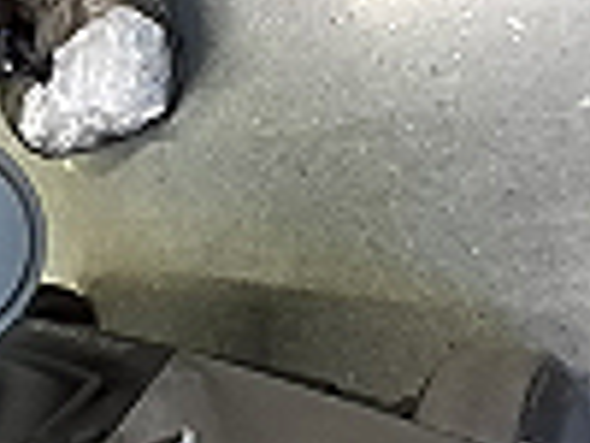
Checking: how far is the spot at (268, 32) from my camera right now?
~491 mm

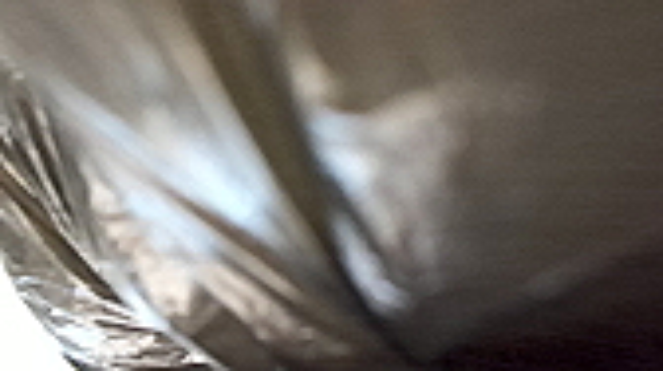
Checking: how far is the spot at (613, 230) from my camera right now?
~65 mm

